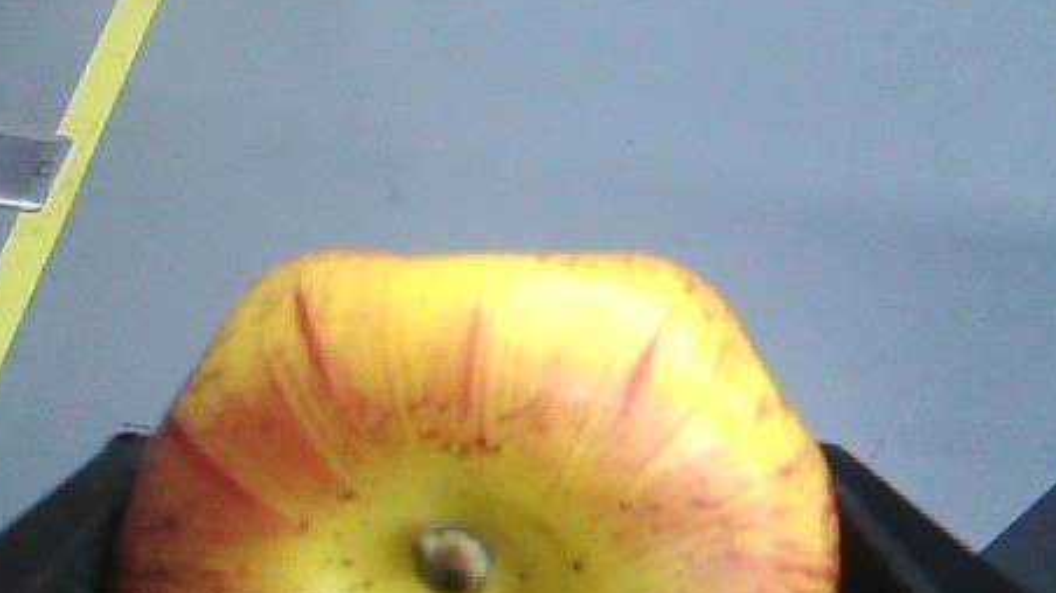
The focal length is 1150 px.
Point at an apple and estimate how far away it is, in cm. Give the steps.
Pixel: (477, 545)
Endpoints: (120, 541), (835, 541)
Apparent span = 835 − 120 = 715 px
Real span ≈ 6.3 cm
Depth = focal length × real span ÷ apparent span = 1150 × 6.3 ÷ 715 = 10.1 cm
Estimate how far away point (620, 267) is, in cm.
11.0
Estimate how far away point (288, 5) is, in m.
1.575
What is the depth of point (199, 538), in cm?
10.0
